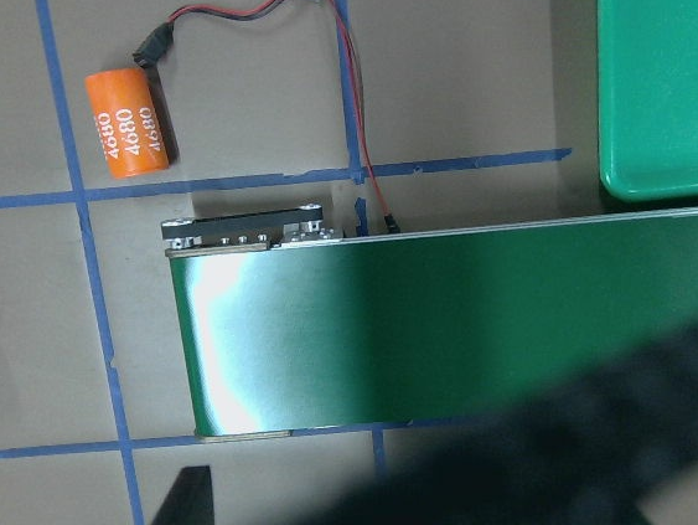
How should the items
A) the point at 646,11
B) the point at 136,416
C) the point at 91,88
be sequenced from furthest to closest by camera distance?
the point at 136,416 → the point at 646,11 → the point at 91,88

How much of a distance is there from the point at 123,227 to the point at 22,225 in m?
0.09

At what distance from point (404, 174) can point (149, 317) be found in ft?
0.86

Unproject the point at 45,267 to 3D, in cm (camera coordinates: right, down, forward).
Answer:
(-27.0, 0.4, 50.5)

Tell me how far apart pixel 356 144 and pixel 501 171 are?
127 mm

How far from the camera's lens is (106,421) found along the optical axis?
21.08 inches

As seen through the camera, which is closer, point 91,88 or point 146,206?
point 91,88

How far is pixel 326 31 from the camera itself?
0.47m

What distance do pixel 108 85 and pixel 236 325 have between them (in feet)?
0.68

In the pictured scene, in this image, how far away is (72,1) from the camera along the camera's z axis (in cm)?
46.2

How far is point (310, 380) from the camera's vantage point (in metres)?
0.46

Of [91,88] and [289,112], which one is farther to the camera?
[289,112]

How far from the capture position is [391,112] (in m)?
0.48

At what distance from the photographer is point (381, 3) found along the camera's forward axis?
0.47 metres

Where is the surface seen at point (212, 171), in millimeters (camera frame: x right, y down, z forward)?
(-117, -78, 493)

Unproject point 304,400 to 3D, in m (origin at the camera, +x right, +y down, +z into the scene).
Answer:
(-0.036, 0.111, 0.461)

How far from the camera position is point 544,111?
488 mm

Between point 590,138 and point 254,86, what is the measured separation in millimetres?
287

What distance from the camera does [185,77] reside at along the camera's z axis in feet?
1.56

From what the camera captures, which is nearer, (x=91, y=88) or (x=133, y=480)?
(x=91, y=88)

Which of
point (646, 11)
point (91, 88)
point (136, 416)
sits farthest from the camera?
point (136, 416)

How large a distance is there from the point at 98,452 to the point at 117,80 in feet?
1.12

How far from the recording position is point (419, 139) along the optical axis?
0.49m
